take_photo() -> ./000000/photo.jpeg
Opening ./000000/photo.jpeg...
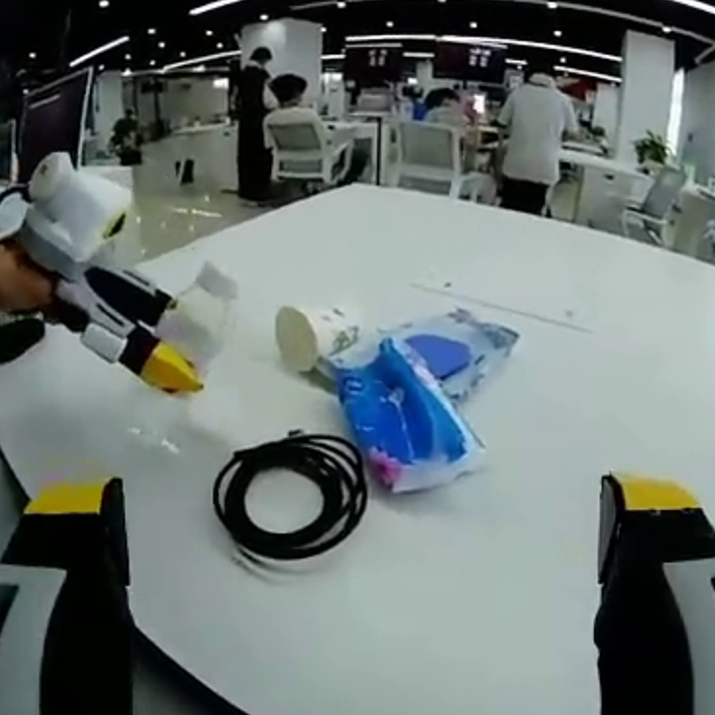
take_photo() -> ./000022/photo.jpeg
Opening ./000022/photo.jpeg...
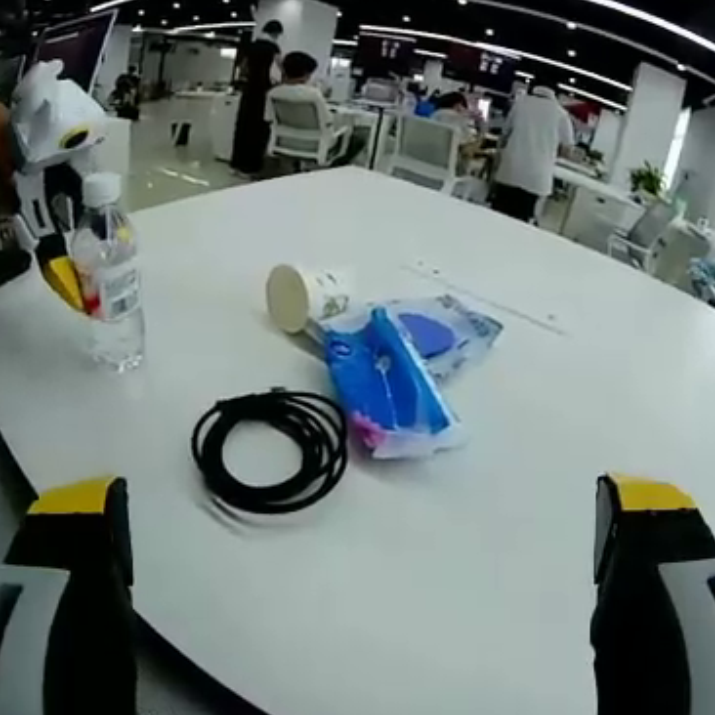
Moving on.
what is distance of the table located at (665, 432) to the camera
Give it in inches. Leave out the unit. 15.0
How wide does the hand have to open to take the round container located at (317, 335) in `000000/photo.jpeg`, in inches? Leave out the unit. 2.4
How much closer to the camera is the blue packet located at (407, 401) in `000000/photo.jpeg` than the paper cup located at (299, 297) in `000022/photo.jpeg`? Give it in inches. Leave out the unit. 2.9
